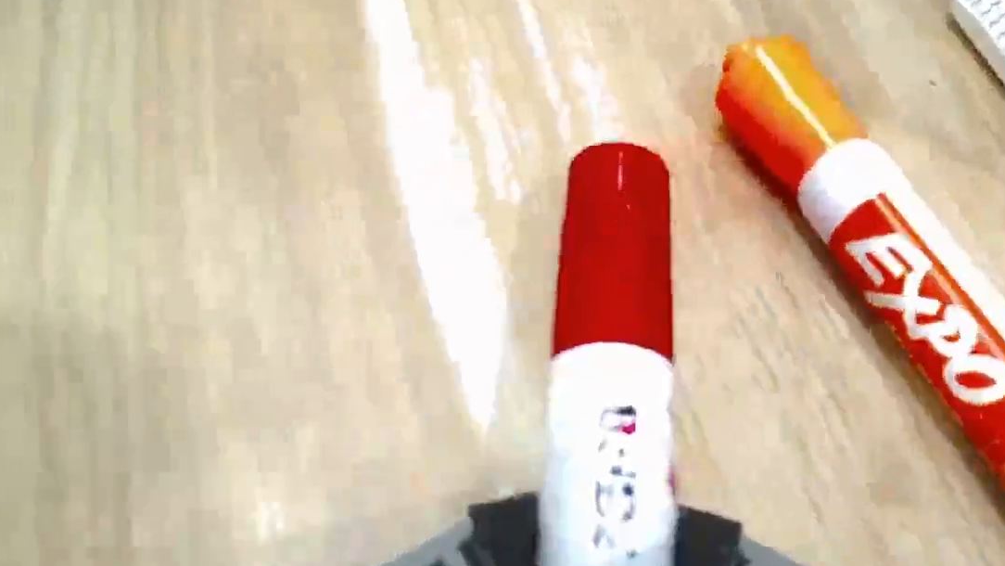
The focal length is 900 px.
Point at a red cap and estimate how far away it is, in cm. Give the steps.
Location: (613, 297)
Opposite edges: (560, 247), (671, 252)
Apparent span = √((671 - 560)² + (252 - 247)²) = 111 px
True span ≈ 1.6 cm
Depth = focal length · true span / apparent span = 900 · 1.6 / 111 = 13.0 cm
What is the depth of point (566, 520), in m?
0.106
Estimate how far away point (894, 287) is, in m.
0.140
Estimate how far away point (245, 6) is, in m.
0.168
